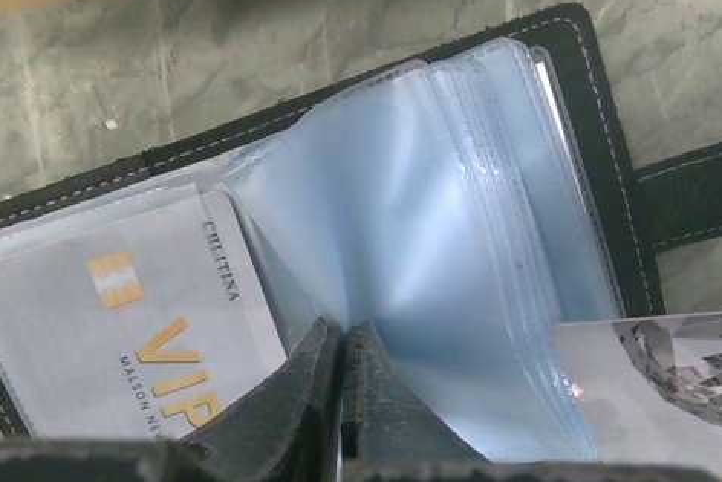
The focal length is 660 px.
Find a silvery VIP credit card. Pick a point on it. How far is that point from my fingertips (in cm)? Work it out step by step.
Where the fingertips would meet: pixel (347, 334), depth ≈ 14.9 cm
Silvery VIP credit card: pixel (121, 317), depth ≈ 13.7 cm
Forward = object depth - fingertip depth = 13.7 - 14.9 = -1.2 cm
Right of the fingertips ≈ -4.7 cm
Down from the fingertips ≈ -0.5 cm
Distance = √(forward² + right² + down²) = √((-1.2)² + (-4.7)² + (-0.5)²) = 4.9 cm
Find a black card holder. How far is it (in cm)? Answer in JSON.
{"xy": [702, 182], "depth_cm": 14.3}
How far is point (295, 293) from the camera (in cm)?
13.9
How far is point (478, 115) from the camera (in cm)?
13.4
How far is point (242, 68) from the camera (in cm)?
14.2
